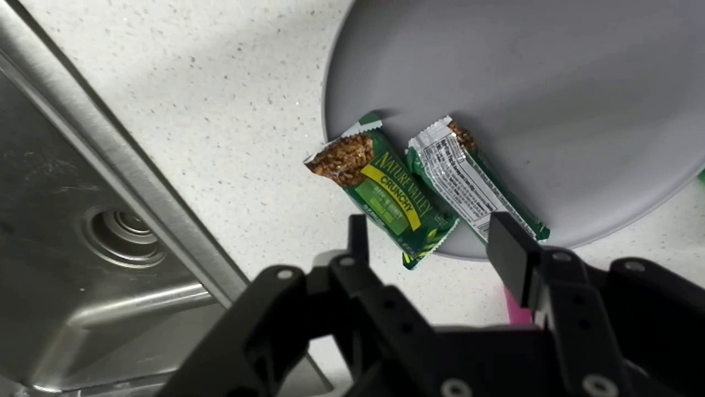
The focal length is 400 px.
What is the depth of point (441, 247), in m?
0.336
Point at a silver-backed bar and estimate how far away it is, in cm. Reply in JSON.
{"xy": [467, 184], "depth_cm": 27.5}
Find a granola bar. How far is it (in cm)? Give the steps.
Pixel: (389, 192)
Edge pixels: (338, 138), (432, 251)
Size in the image = √((432 − 338)² + (251 − 138)²) = 147 px
Actual size ≈ 10.8 cm
Depth = focal length × actual size ÷ size in the image = 400 × 10.8 ÷ 147 = 29.4 cm
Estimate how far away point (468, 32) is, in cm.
23.6
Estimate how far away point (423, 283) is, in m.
0.383
